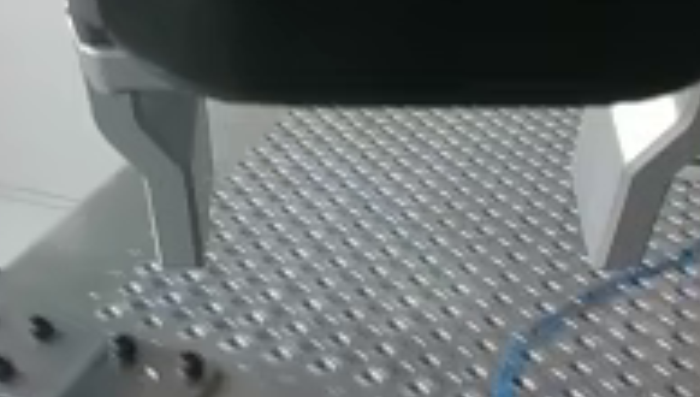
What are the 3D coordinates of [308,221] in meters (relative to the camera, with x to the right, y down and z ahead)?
(-0.021, 0.012, 0.563)

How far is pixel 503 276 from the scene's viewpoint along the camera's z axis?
528 millimetres

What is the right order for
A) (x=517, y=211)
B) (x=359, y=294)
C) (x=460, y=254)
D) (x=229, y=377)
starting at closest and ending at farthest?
(x=229, y=377)
(x=359, y=294)
(x=460, y=254)
(x=517, y=211)

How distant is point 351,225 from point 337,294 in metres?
0.066

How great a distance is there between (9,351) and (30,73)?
1.426 metres

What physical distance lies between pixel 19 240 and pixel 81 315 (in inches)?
55.71

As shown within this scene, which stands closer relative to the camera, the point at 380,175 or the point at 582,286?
the point at 582,286

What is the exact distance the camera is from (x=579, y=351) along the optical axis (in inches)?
18.76

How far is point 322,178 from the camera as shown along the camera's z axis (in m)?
0.609

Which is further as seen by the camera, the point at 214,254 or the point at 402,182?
the point at 402,182

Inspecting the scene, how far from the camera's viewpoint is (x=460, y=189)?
0.607 meters

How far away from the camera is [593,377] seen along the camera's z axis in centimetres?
46.1

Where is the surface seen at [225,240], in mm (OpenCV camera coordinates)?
(-62, 21, 543)

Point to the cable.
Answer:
(600, 297)

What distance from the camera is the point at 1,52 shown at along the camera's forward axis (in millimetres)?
1797

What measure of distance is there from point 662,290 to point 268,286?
18.6 cm

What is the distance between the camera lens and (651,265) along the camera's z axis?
0.542 metres

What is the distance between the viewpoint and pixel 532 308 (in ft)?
1.658
